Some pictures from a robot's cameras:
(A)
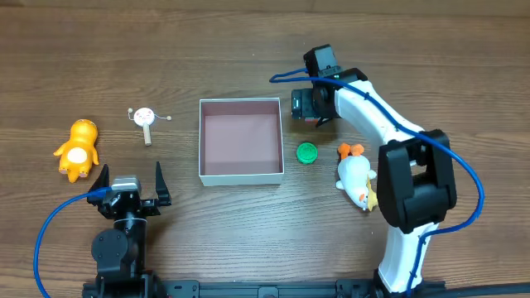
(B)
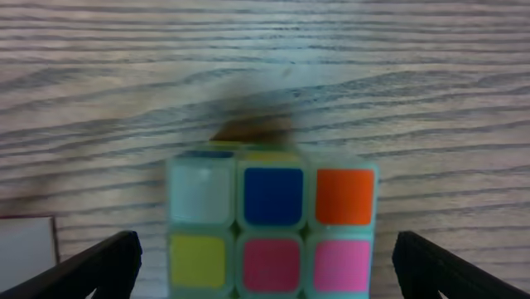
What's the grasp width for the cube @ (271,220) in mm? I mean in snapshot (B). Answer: 15
